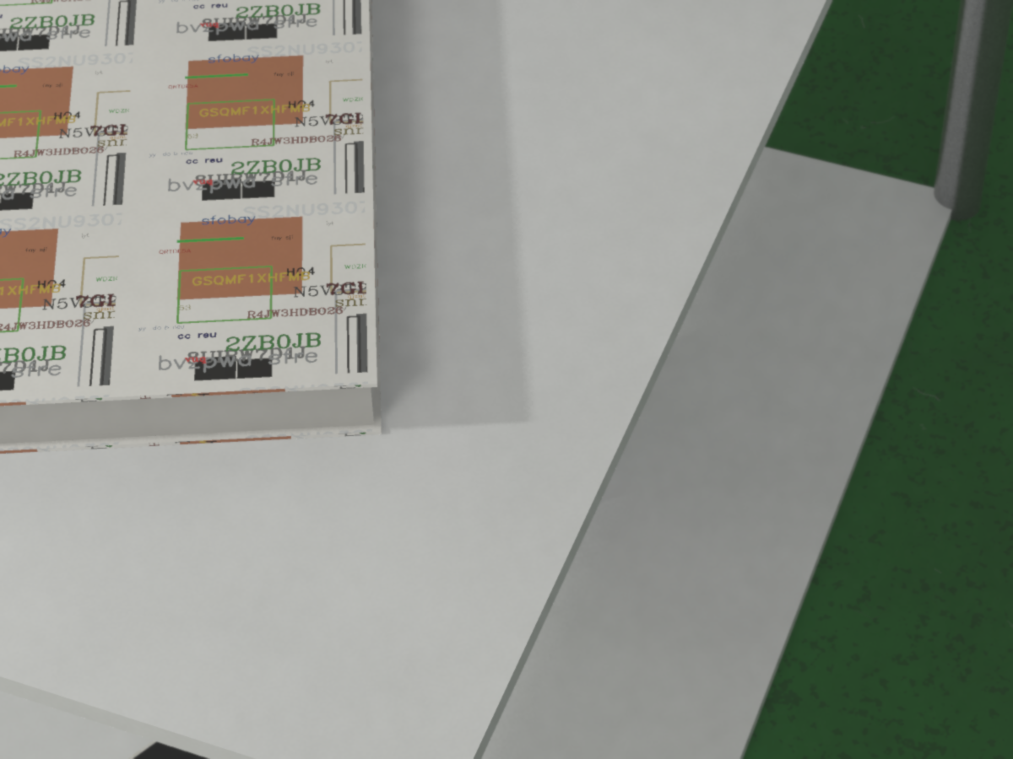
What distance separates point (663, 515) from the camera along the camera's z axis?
36.85 inches

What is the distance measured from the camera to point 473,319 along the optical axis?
1.915ft

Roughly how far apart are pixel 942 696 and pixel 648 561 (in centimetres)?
11.3

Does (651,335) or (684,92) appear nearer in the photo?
(651,335)

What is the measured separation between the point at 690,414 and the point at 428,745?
1.543ft

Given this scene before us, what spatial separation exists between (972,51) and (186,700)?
549 mm

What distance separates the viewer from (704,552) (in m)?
0.92

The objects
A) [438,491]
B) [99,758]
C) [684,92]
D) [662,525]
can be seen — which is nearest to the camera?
[438,491]

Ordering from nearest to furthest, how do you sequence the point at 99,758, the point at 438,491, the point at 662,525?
the point at 438,491 < the point at 99,758 < the point at 662,525

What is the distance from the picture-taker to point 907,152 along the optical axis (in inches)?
41.99

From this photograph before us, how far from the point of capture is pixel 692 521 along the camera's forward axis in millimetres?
934

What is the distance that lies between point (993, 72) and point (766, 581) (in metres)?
0.22

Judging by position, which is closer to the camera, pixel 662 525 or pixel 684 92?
pixel 684 92

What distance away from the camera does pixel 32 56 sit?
621 mm

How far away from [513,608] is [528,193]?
12.1 cm

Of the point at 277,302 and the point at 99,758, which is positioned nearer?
the point at 277,302

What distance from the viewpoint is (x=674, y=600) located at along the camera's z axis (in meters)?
0.91

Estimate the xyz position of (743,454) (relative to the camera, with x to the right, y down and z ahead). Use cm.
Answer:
(8.6, 2.8, 95.4)

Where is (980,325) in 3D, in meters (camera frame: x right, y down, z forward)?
(0.182, -0.021, 1.002)

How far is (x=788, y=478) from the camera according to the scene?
3.104ft

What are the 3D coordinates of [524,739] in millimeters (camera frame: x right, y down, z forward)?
(6, 120, 874)

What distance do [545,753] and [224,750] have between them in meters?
0.37

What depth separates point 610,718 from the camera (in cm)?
87.8
